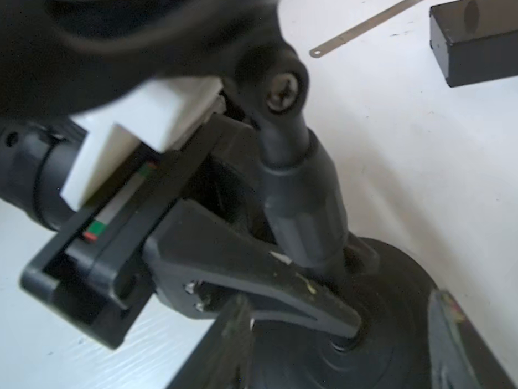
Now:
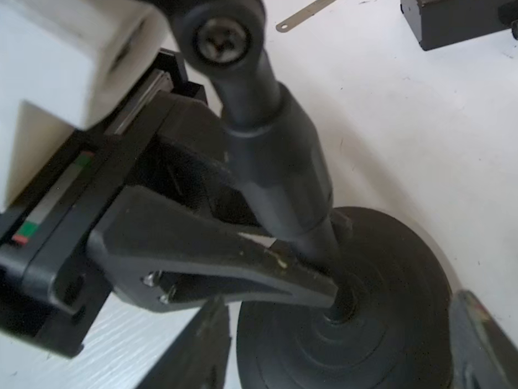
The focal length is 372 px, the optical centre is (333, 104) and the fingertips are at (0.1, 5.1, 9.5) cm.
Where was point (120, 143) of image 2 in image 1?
[179, 159]
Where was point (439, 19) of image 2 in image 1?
[467, 58]
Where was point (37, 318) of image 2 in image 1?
[93, 308]
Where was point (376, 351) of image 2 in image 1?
[378, 382]
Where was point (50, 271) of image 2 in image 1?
[112, 268]
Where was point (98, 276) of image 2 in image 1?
[147, 278]
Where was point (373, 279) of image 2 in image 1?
[379, 312]
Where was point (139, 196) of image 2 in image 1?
[191, 210]
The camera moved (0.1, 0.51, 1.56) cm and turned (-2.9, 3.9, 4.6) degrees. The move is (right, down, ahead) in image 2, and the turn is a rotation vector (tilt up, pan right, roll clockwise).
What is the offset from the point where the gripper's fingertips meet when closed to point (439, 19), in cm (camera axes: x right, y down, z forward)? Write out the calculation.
Match in image 1: (467, 58)
Lens distortion: small, but non-square pixels can throw off triangulation
Depth: about 31.6 cm
Right of the camera: about 9.0 cm
Down from the camera: about -6.8 cm
Offset = (right, down, depth) - fingertips = (9.0, -6.8, 31.6) - (0.1, 5.1, 9.5) = (8.9, -11.9, 22.1) cm
If I closed now, would that point be between the fingertips? no
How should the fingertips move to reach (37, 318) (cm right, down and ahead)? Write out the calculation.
Match in image 1: (93, 308)
Lens distortion: small
Corrected for the turn = (93, 308) rotated by (2.9, -3.9, -4.6) degrees = (80, 312)
Shift in x = 80 - 37 = 43 px
Pixels from centre = 80 - 333 = -253 px
Depth = (focal length * move right - pixels from centre * move ahead) / shift = (372 * 0.1 - (-253) * 1.56) / 43 = (37.2 - (-394.68)) / 43 = 431.88 / 43 = 10.0 cm
Right of the camera: about -8.0 cm
Down from the camera: about 5.4 cm
Offset = (right, down, depth) - fingertips = (-8.0, 5.4, 10.0) - (0.1, 5.1, 9.5) = (-8.1, 0.3, 0.5) cm
If I closed now, would that point be between the fingertips? no
